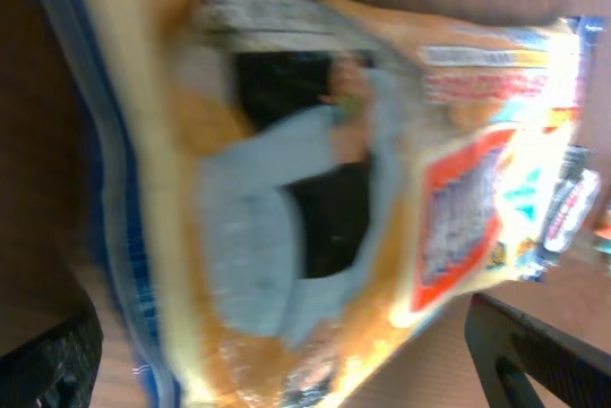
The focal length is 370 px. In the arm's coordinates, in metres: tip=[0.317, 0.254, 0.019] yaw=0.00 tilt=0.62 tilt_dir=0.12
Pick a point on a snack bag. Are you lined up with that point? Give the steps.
Snack bag: pixel (335, 134)
Spot straight below the gripper: (267, 337)
Gap right in the picture: about 0.008 m
Gap up in the picture: about 0.053 m
Picture right, in the arm's axes = (cos(yaw), sin(yaw)) = (cos(0.00), sin(0.00)) = (1.000, 0.000)
Picture up, in the arm's axes = (-sin(yaw), cos(yaw)) = (0.000, 1.000)
Move = gap right * picture right + gap up * picture up = 0.008 * (1.000, 0.000) + 0.053 * (0.000, 1.000) = (0.008, 0.053) m
Goal = tip + move = (0.317, 0.254) + (0.008, 0.053) = (0.325, 0.307) m
Distance to move = sqrt(0.008^2 + 0.053^2) = 0.054 m
Lined up (within 0.02 m)? 0.054 >= 0.02, so no
